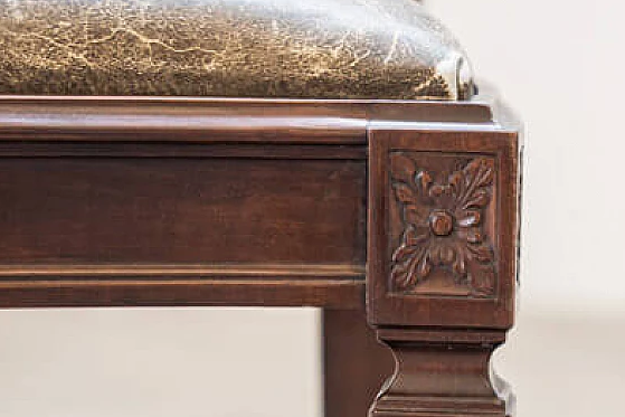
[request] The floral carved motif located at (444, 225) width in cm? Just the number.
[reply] 3.4
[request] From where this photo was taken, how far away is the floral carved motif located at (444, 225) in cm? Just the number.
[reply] 117.1
